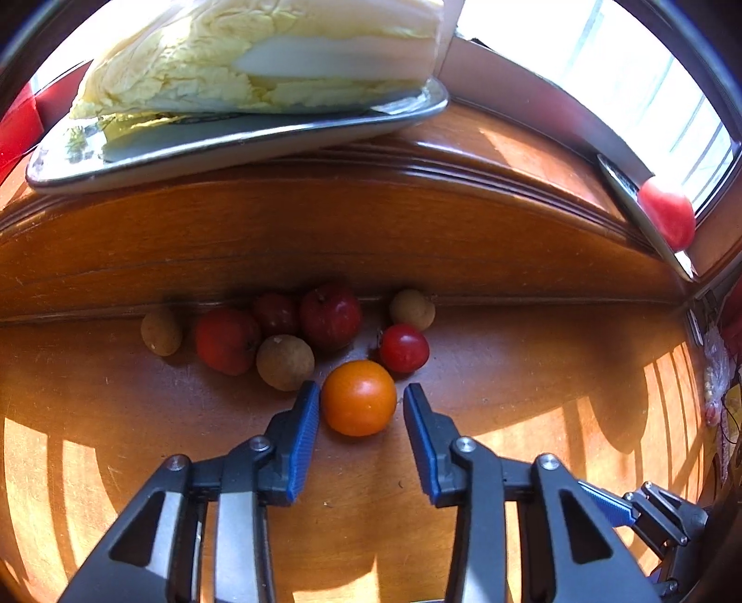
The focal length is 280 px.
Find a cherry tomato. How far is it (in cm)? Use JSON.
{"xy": [403, 350], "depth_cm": 13.7}
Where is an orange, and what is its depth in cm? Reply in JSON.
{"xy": [359, 392], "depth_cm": 11.0}
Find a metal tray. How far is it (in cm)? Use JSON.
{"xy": [214, 147], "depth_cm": 3.7}
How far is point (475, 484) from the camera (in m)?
0.06
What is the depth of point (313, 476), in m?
0.12
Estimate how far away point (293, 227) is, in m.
0.11
